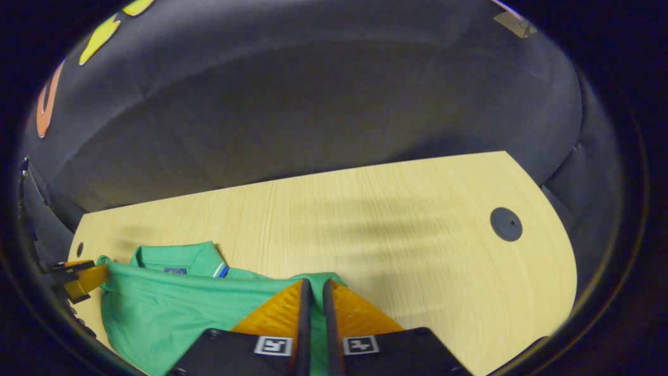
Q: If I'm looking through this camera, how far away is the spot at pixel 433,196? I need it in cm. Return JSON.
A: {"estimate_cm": 23.0}
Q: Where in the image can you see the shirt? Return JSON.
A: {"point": [175, 304]}
